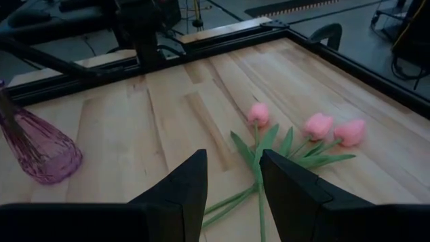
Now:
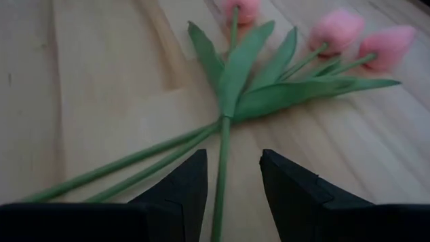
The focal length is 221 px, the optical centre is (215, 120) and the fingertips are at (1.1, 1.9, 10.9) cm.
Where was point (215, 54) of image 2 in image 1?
[247, 148]
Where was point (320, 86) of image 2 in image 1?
[306, 163]
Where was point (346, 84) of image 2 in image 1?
[323, 160]
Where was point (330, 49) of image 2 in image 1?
[314, 138]
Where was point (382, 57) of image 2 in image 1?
[347, 139]
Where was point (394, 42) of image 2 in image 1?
[351, 130]
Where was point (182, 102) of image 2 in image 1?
[232, 178]
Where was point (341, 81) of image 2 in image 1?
[318, 159]
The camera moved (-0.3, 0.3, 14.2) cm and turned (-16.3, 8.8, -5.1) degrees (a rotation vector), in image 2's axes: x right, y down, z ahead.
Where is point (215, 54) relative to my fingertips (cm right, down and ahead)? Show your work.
Match in image 1: (247, 148)
Lens distortion: small
Corrected for the turn = (247, 148) rotated by (16.3, -8.8, 5.1) degrees = (213, 86)
Disparity in y = 86 - 54 = 32 px
Pixels from centre = 86 - 120 = -34 px
Depth = (focal length * move down - pixels from centre * move ahead) / disparity = (221 * 0.3 - (-34) * 14.2) / 32 = (66.3 - (-482.8)) / 32 = 549.1 / 32 = 17.2 cm
Right of the camera = (x - centre x) * depth / focal length = (215 - 215) * 17.2 / 221 = 0.0 cm
Down from the camera = (y - centre y) * depth / focal length = (54 - 120) * 17.2 / 221 = -5.1 cm
Offset = (right, down, depth) - fingertips = (0.0, -5.1, 17.2) - (1.1, 1.9, 10.9) = (-1.1, -7.0, 6.3) cm
If I closed now, would that point be between the fingertips? no
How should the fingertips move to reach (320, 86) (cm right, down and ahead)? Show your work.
Match in image 1: (306, 163)
Lens distortion: small
Corrected for the turn = (306, 163) rotated by (16.3, -8.8, 5.1) degrees = (266, 105)
Disparity in x = 266 - 320 = -54 px
Pixels from centre = 266 - 215 = 51 px
Depth = (focal length * move right - pixels from centre * move ahead) / disparity = (221 * (-0.3) - 51 * 14.2) / (-54) = (-66.3 - 724.2) / (-54) = -790.5 / (-54) = 14.6 cm
Right of the camera = (x - centre x) * depth / focal length = (320 - 215) * 14.6 / 221 = 6.9 cm
Down from the camera = (y - centre y) * depth / focal length = (86 - 120) * 14.6 / 221 = -2.2 cm
Offset = (right, down, depth) - fingertips = (6.9, -2.2, 14.6) - (1.1, 1.9, 10.9) = (5.8, -4.1, 3.7) cm
If I closed now, would that point be between the fingertips? no
